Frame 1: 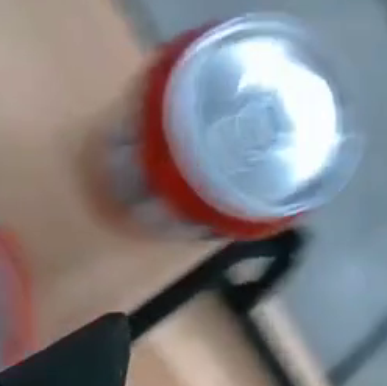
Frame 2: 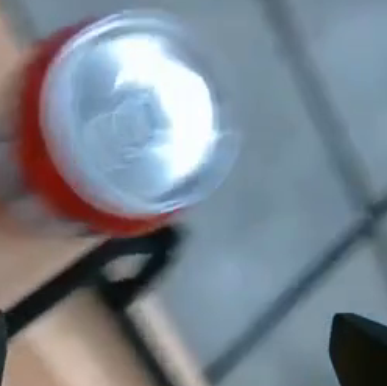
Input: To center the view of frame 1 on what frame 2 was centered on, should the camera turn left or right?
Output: right
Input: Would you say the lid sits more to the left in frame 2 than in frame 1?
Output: yes
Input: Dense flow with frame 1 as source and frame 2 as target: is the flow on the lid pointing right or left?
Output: left
